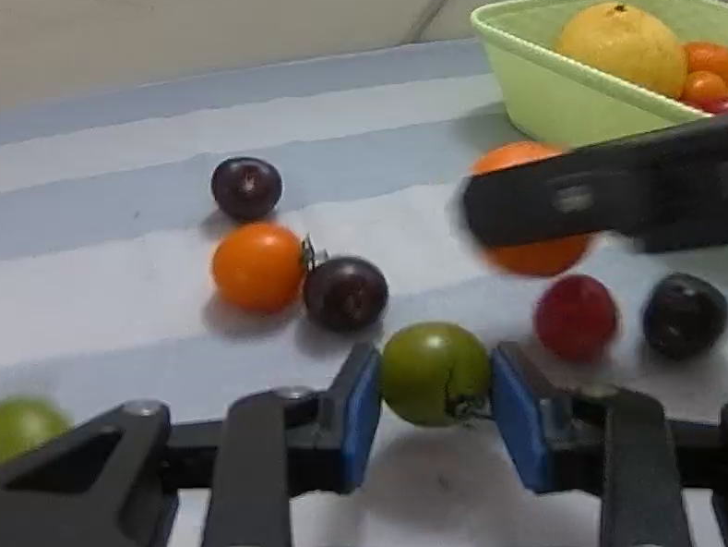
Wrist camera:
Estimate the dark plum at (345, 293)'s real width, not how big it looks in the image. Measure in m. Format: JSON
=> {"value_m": 0.026}
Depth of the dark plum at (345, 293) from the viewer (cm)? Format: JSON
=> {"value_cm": 20.0}
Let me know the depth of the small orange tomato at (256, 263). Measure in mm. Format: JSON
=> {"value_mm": 204}
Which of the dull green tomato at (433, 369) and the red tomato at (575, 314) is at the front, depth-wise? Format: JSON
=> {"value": "dull green tomato"}
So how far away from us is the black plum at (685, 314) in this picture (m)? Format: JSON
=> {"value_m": 0.194}
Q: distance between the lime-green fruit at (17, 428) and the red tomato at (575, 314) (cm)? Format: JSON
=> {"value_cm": 15.3}
